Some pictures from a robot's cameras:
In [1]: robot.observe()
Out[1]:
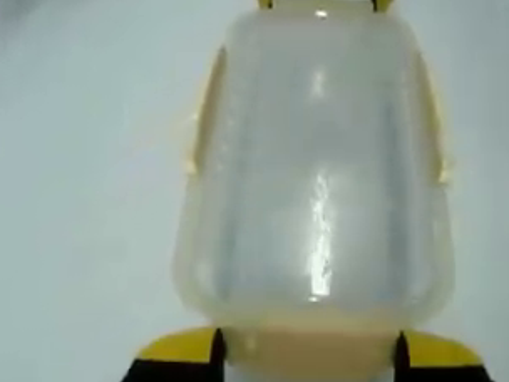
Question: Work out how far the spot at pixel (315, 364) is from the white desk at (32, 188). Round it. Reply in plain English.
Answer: distance from the spot at pixel (315, 364) to the white desk at (32, 188) is roughly 10 inches

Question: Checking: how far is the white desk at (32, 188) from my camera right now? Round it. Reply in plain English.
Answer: The estimated depth of the white desk at (32, 188) from the camera is 10 inches.

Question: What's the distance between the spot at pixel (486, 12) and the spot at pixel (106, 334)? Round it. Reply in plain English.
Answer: Measured in 3D, the distance from the spot at pixel (486, 12) to the spot at pixel (106, 334) is 17 inches.

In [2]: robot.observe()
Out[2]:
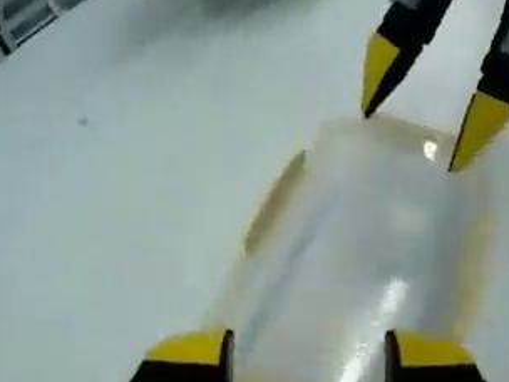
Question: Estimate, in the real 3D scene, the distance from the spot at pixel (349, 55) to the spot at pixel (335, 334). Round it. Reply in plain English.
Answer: The estimated distance from the spot at pixel (335, 334) to the spot at pixel (349, 55) is 13 inches.

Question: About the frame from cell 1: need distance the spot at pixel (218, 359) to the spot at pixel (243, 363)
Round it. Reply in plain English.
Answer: The segment joining the spot at pixel (218, 359) and the spot at pixel (243, 363) has a length of 1 inch.

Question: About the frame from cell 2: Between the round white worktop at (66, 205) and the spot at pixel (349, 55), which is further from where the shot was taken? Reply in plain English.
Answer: Between the spot at pixel (349, 55) and the round white worktop at (66, 205), the object deeper in the scene is the spot at pixel (349, 55).

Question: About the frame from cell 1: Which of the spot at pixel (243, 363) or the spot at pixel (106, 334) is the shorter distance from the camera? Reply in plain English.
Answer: In the comparison between the spot at pixel (243, 363) and the spot at pixel (106, 334), the closer to the camera is the spot at pixel (243, 363).

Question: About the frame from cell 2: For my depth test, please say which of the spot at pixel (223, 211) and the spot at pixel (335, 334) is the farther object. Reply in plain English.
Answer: Measured from the camera, the farther of the spot at pixel (223, 211) and the spot at pixel (335, 334) is the spot at pixel (223, 211).

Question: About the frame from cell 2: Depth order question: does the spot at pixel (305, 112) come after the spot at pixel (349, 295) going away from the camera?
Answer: Yes.

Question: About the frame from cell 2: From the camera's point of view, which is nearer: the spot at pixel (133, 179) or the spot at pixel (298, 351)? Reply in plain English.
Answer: Measured from the camera, the closer of the spot at pixel (133, 179) and the spot at pixel (298, 351) is the spot at pixel (298, 351).

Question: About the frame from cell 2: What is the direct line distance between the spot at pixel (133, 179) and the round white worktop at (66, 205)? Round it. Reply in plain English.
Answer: Straight-line distance, the spot at pixel (133, 179) to the round white worktop at (66, 205): 3 inches.

